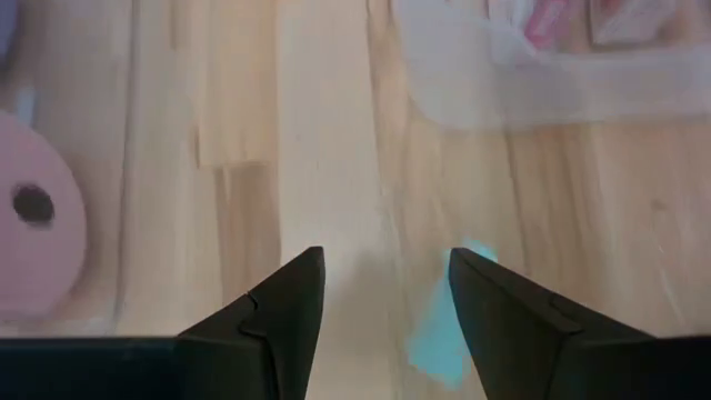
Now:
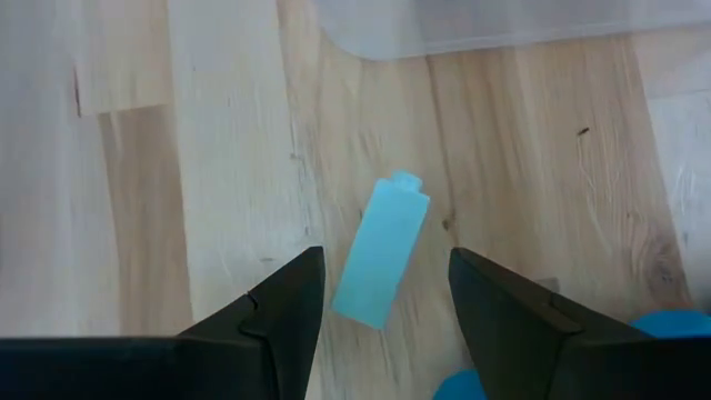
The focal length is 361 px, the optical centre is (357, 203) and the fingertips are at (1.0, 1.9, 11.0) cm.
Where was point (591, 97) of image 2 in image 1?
[666, 172]
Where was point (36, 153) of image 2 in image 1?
[161, 198]
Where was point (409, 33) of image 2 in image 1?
[488, 107]
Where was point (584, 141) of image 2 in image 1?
[658, 213]
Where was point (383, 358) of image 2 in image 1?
out of view
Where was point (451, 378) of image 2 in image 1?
out of view
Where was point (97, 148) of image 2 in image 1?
[210, 197]
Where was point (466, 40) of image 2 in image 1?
[542, 116]
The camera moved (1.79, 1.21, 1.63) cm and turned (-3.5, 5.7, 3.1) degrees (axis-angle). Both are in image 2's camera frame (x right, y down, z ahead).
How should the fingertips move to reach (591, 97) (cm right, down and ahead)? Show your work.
In image 1: (666, 172)
Lens distortion: small
Corrected for the turn = (666, 172) rotated by (3.5, -5.7, -3.1) degrees = (608, 138)
Parallax in y = 138 − 97 = 41 px
Pixels from centre = 138 − 203 = -65 px
Depth = (focal length × move down − pixels from centre × move ahead) / parallax = (361 × 1.21 − (-65) × 1.63) / 41 = (436.81 − (-105.95)) / 41 = 542.76 / 41 = 13.2 cm
Right of the camera = (x − centre x) × depth / focal length = (591 − 357) × 13.2 / 361 = 8.6 cm
Down from the camera = (y − centre y) × depth / focal length = (97 − 203) × 13.2 / 361 = -3.9 cm
From the fingertips = (right, down, depth) − fingertips = (8.6, -3.9, 13.2) − (1.0, 1.9, 11.0) = (7.6, -5.8, 2.2) cm
Would the fingertips close on that exact spot? no
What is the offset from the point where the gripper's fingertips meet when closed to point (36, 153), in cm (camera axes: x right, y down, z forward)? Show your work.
In image 1: (161, 198)
Lens distortion: small
Corrected for the turn = (161, 198) rotated by (3.5, -5.7, -3.1) degrees = (111, 187)
Parallax in x = 111 − 36 = 75 px
Pixels from centre = 111 − 357 = -246 px
Depth = (focal length × move right − pixels from centre × move ahead) / parallax = (361 × 1.79 − (-246) × 1.63) / 75 = (646.19 − (-400.98)) / 75 = 1047.17 / 75 = 14.0 cm
Right of the camera ≈ -12.7 cm
Down from the camera ≈ -2.0 cm
From the fingertips = (right, down, depth) − fingertips = (-12.7, -2.0, 14.0) − (1.0, 1.9, 11.0) = (-13.7, -3.9, 3.0) cm
Would the fingertips close on that exact spot? no
